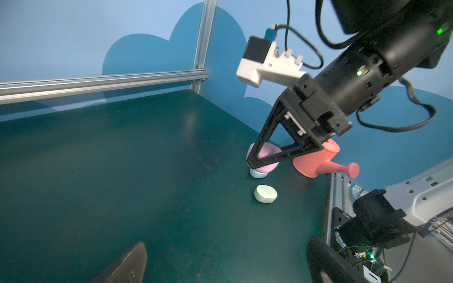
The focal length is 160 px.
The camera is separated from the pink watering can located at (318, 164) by 50.5 cm.
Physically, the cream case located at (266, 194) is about 6.2 cm in length.
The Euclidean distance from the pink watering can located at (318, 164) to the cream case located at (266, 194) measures 23.1 cm.
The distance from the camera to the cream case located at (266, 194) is 40.0 cm.
